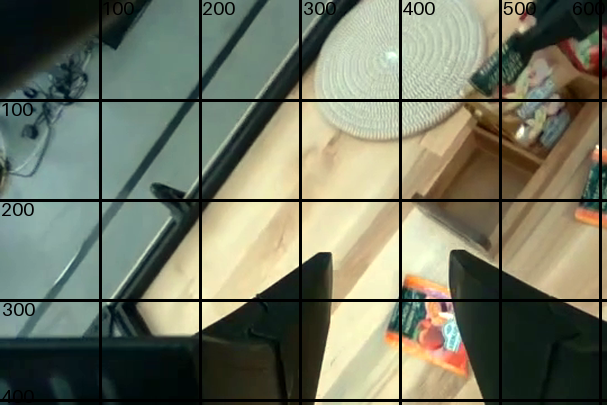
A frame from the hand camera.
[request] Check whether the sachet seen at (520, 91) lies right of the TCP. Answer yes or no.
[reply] Yes.
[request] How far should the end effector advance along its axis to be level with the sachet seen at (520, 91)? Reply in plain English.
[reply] 19.9 centimeters more.
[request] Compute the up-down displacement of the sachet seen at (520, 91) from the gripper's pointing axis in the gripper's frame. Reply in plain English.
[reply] Go 4.3 centimeters up.
